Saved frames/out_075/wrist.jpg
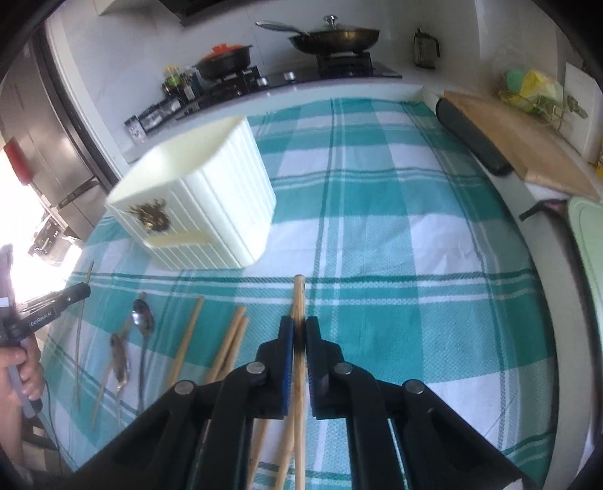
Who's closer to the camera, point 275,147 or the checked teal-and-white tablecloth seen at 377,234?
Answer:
checked teal-and-white tablecloth seen at 377,234
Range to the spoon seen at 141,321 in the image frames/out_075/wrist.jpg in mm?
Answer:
218
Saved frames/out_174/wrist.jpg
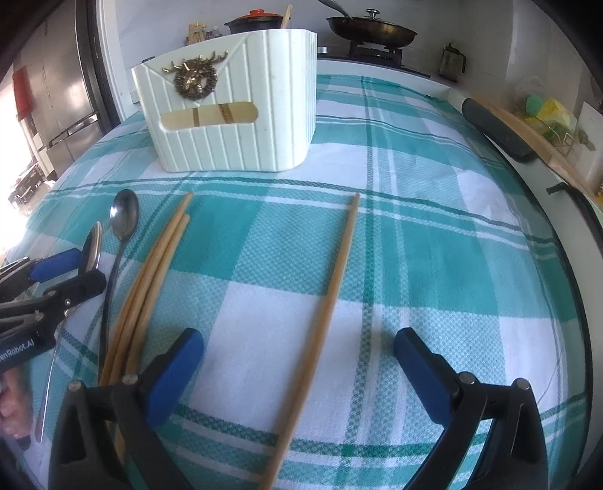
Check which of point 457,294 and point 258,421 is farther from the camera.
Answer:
point 457,294
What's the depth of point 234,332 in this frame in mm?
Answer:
113
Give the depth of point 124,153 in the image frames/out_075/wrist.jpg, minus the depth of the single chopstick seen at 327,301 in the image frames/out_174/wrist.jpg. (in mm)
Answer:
523
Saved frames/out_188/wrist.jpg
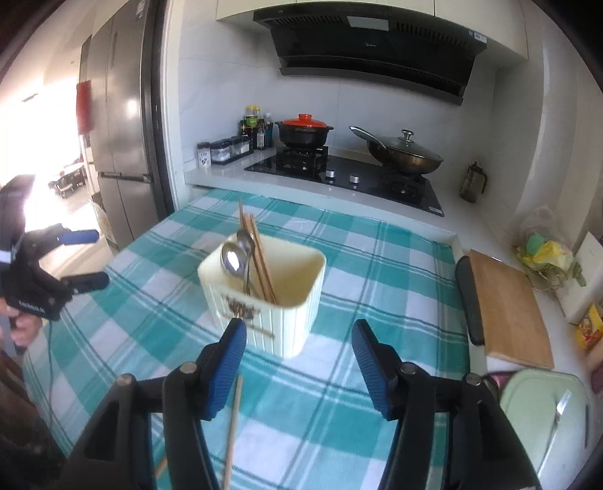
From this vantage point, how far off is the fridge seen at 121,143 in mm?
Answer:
809
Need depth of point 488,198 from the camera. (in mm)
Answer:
706
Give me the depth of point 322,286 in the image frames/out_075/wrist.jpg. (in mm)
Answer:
215
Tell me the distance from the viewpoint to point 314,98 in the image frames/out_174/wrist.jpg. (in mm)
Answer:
201
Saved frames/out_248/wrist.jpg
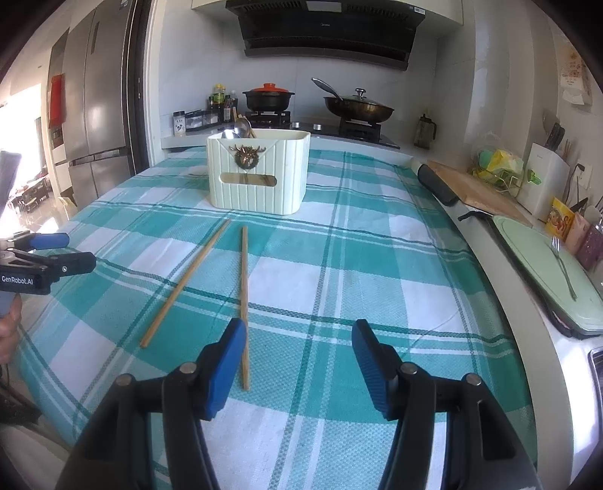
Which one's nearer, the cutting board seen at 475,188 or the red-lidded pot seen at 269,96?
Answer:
cutting board
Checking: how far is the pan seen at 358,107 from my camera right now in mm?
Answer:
761
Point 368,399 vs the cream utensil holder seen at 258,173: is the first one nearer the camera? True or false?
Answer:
true
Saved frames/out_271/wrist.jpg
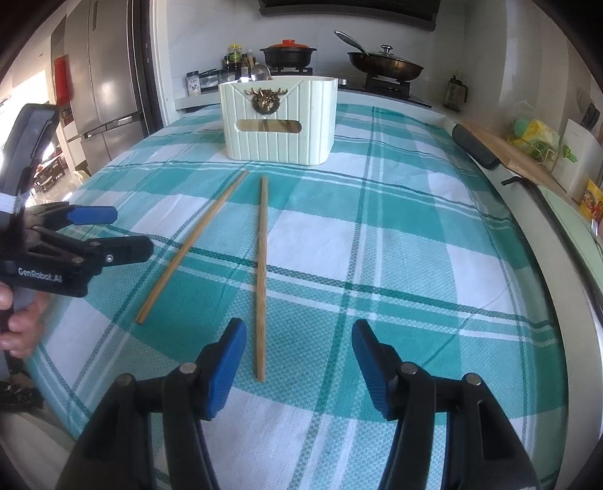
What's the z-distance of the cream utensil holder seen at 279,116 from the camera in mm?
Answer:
261
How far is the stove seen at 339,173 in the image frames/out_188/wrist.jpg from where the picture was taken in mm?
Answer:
850
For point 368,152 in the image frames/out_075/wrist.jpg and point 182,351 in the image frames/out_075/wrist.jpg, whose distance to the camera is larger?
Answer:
point 368,152 in the image frames/out_075/wrist.jpg
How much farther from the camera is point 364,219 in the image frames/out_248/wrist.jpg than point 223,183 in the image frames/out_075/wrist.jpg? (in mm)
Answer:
206
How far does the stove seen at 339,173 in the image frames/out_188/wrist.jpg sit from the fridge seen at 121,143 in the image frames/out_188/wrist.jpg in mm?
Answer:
1100
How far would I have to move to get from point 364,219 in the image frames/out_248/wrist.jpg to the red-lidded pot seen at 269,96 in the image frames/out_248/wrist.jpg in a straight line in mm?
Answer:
837
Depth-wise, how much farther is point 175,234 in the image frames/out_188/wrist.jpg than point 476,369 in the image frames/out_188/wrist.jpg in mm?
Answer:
313
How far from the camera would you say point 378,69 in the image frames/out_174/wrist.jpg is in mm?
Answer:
410
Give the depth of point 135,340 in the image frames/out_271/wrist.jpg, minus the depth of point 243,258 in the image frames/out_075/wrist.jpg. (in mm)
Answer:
-100
